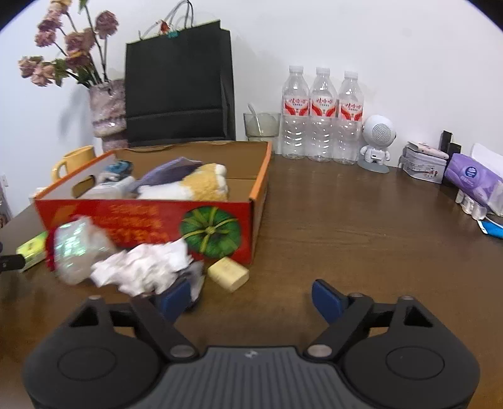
Sliding the camera sideways to get the red cardboard box at pixel (151, 217) out of the shot quickest, which way should it move, right or left?
right
In image pixel coordinates, with x growing rightward, does the yellow block at pixel (228, 274) have a larger x value than the white paper wad?
yes
Which direction, right or left, would you tug the white paper wad to get it nearer the middle of the image?
right
If a horizontal line sweeps down the photo from its top edge, which would it touch first, the plush toy or the white paper wad?
the plush toy
If the picture were mirrored top-to-bottom, would the yellow block at pixel (228, 274) then sit nearer the top edge than the plush toy?
yes
